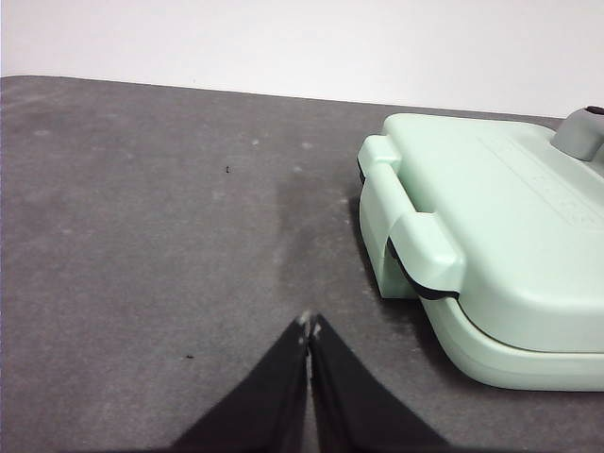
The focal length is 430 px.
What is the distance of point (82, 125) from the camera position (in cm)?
50.6

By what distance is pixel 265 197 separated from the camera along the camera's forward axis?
41.2 cm

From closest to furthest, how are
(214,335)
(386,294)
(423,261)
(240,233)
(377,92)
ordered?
(423,261), (214,335), (386,294), (240,233), (377,92)

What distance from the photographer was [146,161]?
0.446 metres

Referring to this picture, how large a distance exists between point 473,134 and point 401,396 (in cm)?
22.6

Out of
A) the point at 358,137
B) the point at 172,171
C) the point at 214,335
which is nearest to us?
the point at 214,335

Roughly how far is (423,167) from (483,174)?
0.040 m

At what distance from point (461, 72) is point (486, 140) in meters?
0.406

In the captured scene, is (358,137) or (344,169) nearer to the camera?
(344,169)

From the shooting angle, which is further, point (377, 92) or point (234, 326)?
point (377, 92)

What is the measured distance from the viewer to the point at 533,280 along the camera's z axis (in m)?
0.203

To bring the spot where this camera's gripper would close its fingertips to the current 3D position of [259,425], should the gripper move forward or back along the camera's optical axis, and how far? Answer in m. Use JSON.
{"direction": "back", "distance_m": 0.052}

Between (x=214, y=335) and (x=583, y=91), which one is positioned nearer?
(x=214, y=335)

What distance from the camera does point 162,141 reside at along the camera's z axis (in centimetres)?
49.2

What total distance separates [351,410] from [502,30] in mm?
745

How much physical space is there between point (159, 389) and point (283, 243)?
0.155 metres

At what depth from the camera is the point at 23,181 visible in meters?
0.389

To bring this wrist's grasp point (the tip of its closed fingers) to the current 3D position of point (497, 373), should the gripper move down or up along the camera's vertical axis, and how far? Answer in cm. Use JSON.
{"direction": "down", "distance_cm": 4.5}

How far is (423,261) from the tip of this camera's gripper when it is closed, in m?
0.124

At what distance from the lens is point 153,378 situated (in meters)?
0.236

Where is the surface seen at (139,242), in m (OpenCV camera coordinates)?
(-0.132, 0.012, 0.334)

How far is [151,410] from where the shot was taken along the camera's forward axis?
22.1 centimetres

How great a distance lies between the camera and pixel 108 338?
0.255 metres

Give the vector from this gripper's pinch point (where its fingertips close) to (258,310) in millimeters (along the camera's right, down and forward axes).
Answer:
(-35, 26, 164)

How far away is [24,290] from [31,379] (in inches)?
2.99

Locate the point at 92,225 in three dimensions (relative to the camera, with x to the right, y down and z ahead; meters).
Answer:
(-0.174, -0.001, 0.345)

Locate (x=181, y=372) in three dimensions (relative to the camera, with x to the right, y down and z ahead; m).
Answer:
(-0.071, 0.082, 0.242)
